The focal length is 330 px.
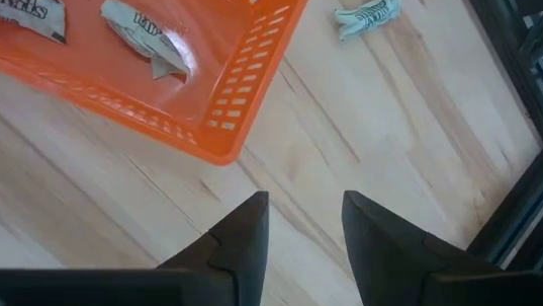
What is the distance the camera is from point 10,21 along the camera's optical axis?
0.165m

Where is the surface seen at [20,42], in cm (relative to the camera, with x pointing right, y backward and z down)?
(-13.0, -17.0, -5.8)

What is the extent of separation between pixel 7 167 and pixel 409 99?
0.891 feet

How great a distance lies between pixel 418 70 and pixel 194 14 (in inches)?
7.09

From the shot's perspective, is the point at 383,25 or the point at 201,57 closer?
the point at 201,57

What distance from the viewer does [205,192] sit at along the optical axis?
0.212 m

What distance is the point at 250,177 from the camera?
0.728ft

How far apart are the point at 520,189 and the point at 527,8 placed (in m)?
0.165

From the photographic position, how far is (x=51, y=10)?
0.167m

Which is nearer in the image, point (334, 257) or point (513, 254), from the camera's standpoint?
point (334, 257)

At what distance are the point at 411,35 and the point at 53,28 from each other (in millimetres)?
246

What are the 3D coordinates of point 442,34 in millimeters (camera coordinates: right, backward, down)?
(144, -272, -99)

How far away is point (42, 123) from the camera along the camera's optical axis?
17.9cm

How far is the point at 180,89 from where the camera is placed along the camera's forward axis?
19.9cm

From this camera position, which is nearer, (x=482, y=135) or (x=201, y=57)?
(x=201, y=57)

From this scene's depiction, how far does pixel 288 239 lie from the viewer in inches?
9.22

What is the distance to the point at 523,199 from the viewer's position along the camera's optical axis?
0.976 feet
